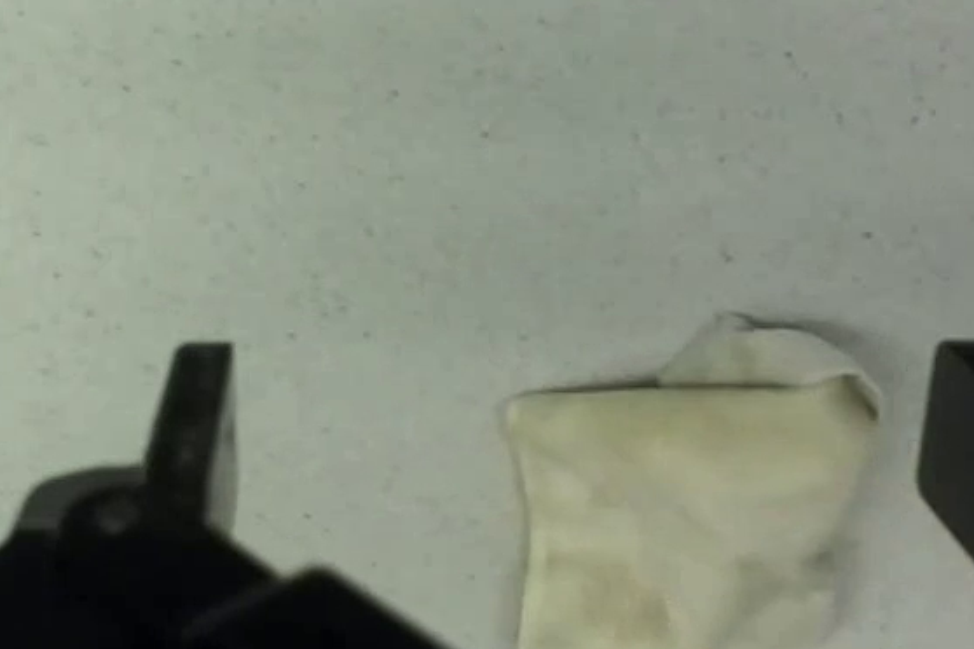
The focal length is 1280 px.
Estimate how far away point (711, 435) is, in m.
0.451
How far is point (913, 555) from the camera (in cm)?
51.0
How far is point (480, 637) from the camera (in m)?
0.533
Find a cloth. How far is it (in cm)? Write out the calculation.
Pixel: (690, 473)
Opposite edges: (526, 502), (854, 485)
Apparent span = √((854 - 526)² + (502 - 485)²) = 328 px
Physical span ≈ 11.8 cm
Depth = focal length · physical span / apparent span = 1280 · 11.8 / 328 = 46.0 cm
